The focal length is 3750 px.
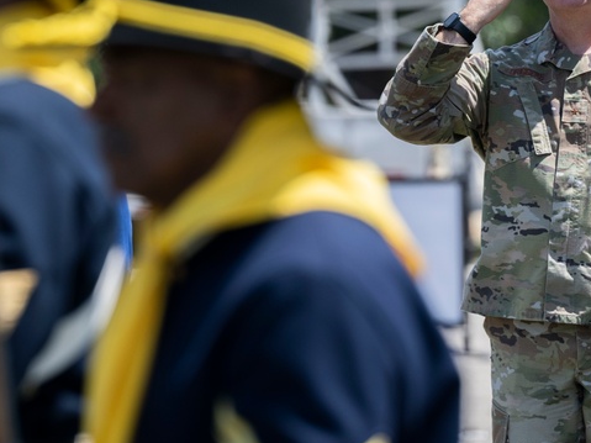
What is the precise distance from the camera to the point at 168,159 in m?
5.22

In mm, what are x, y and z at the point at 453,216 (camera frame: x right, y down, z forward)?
(944, -30, 22441)

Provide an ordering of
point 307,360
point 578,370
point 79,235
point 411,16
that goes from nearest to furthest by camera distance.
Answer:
point 307,360, point 79,235, point 578,370, point 411,16

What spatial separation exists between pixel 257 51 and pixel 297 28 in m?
0.18

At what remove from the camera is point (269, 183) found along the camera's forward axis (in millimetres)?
5040

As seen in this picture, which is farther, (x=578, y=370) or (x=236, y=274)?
(x=578, y=370)

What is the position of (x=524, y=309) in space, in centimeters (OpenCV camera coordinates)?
(70, 27, 1153)

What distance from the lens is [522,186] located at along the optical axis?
11.7 metres

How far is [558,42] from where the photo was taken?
1171cm

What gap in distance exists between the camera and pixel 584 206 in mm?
11442

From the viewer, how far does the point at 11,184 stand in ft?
17.7

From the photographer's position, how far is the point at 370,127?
3255 cm

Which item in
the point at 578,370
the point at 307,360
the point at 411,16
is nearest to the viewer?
the point at 307,360

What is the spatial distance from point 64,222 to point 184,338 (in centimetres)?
60

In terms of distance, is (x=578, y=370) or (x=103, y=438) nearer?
(x=103, y=438)

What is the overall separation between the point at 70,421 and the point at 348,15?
152 feet

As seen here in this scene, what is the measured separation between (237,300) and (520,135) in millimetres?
6838

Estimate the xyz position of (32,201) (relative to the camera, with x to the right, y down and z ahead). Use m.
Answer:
(-0.38, -0.03, 5.43)

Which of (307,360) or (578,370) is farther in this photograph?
(578,370)

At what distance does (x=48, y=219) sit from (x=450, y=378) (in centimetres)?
70

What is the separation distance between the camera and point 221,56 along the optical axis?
202 inches

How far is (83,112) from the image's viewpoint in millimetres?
5925

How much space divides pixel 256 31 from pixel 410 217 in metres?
17.5
